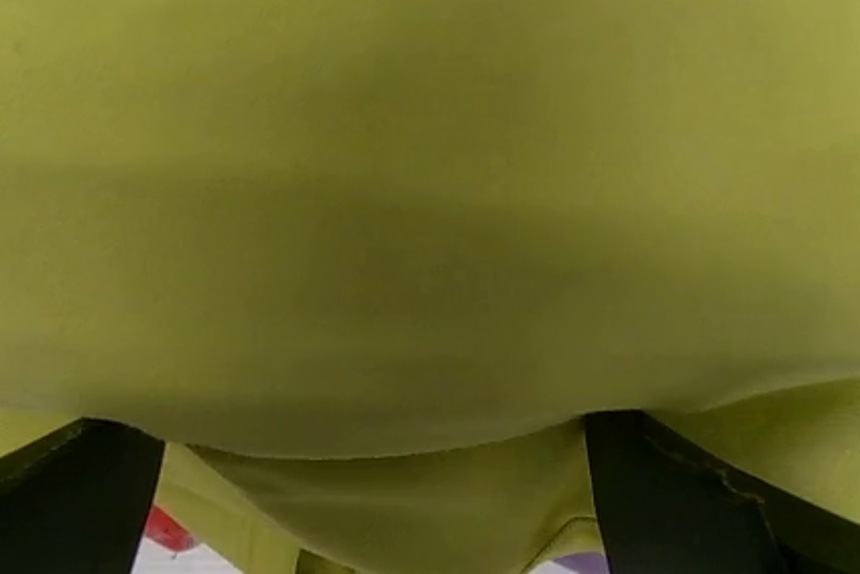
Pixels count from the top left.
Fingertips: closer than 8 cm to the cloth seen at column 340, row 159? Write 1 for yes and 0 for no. 1
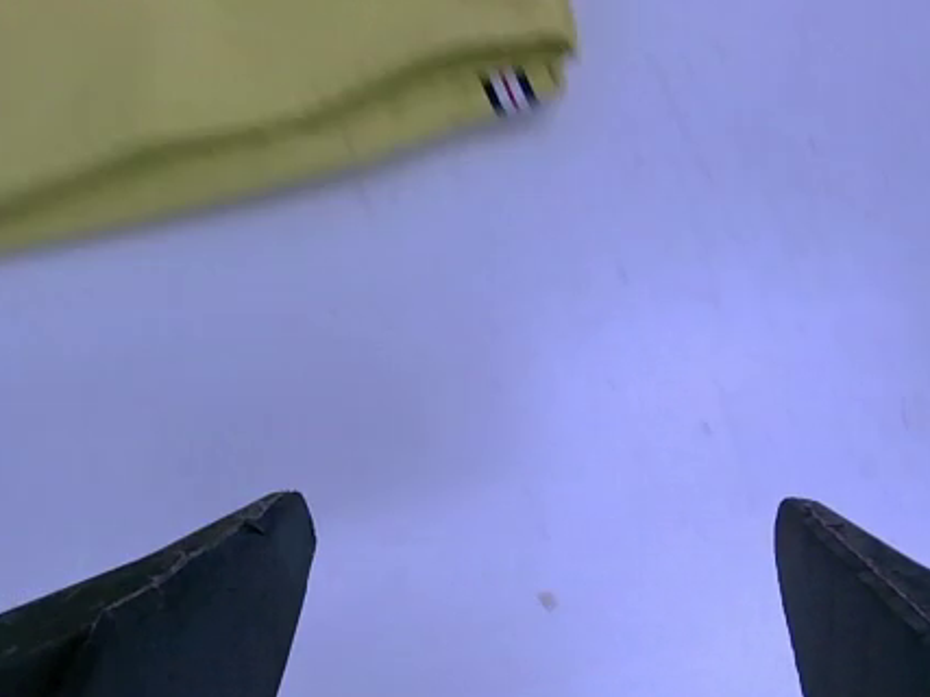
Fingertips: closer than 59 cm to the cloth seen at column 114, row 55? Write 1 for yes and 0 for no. 1
